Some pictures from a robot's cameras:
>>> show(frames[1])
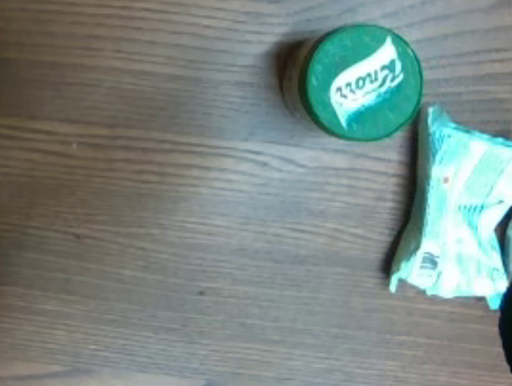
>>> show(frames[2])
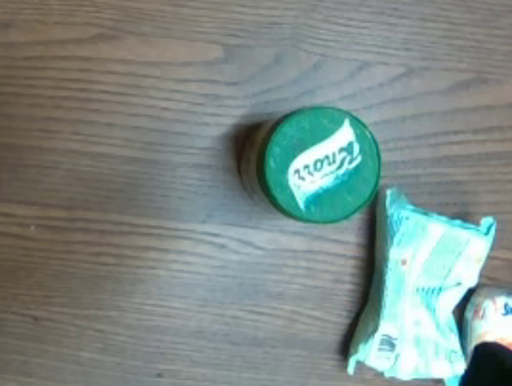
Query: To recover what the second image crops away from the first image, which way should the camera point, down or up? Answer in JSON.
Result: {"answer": "down"}
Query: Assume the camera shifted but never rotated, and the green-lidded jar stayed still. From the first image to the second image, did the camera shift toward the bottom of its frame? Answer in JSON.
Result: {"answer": "no"}
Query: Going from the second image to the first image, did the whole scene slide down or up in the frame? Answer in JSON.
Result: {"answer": "up"}
